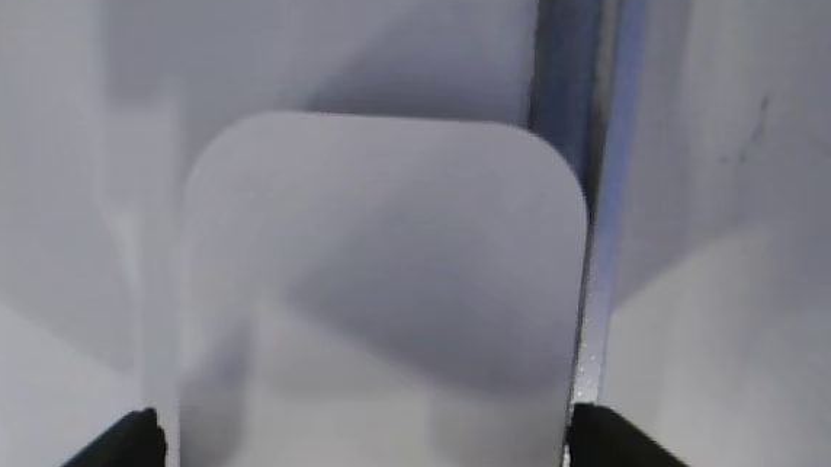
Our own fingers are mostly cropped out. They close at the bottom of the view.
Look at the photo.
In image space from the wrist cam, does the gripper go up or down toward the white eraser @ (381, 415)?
up
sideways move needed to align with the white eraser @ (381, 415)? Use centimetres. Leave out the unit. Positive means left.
-0.3
